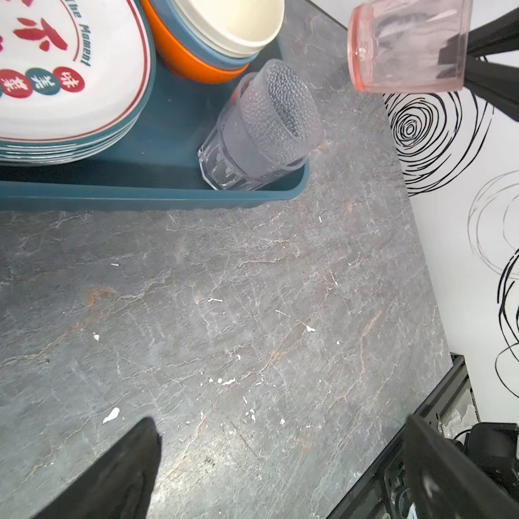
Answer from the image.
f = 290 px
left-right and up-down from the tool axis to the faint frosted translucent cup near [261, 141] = left by 0.6 inches, then up by 2.6 inches
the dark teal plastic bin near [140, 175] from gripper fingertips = 9.5 inches
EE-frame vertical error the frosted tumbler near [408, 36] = up by 5.1 inches
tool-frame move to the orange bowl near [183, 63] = left by 3.4 inches, then up by 4.8 inches, then forward by 9.7 inches
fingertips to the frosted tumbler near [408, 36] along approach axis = 7.4 inches
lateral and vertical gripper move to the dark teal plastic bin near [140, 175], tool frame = left by 4.9 inches, then up by 1.5 inches
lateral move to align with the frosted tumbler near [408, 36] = right by 3.6 inches
